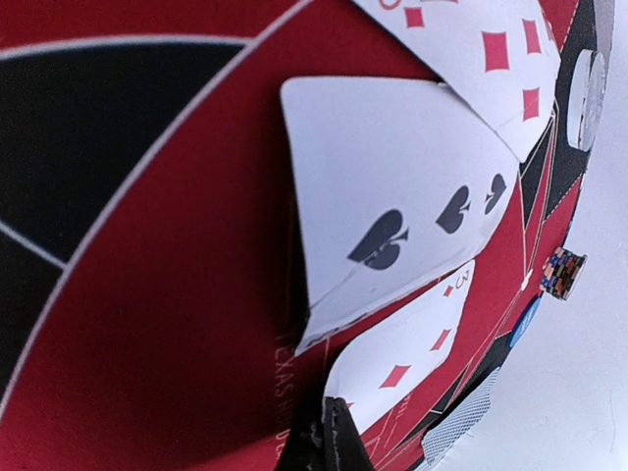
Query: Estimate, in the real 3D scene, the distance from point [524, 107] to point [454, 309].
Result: Roughly 0.074 m.
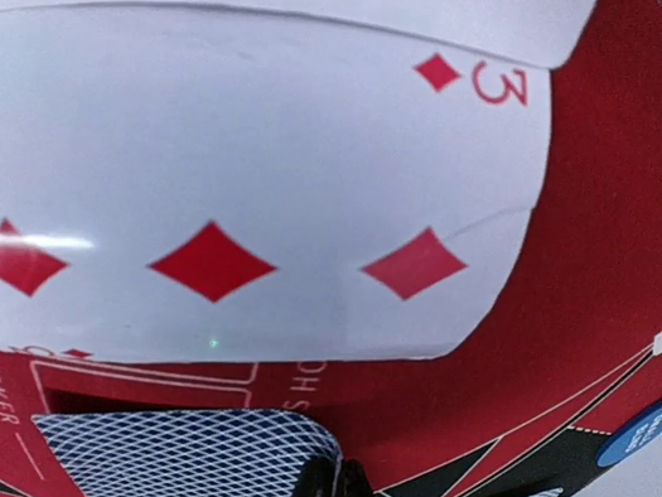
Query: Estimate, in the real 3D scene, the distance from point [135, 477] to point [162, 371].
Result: Roughly 0.045 m.
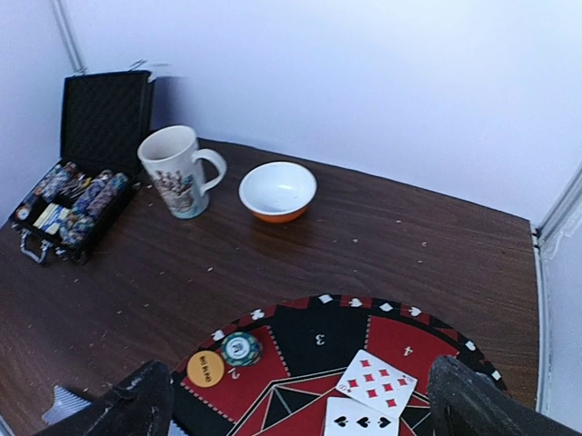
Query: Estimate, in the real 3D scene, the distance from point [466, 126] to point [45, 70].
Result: Roughly 0.981 m.
